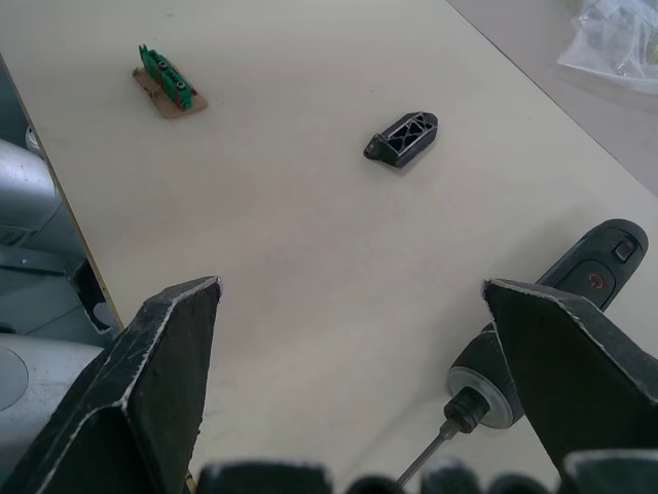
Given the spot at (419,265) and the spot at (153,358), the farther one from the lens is the spot at (419,265).
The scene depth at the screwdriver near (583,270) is 22.8 centimetres.
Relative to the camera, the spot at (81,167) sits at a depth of 22.2 centimetres.
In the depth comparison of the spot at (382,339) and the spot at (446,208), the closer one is the spot at (382,339).
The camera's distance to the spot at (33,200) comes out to 41.5 centimetres.
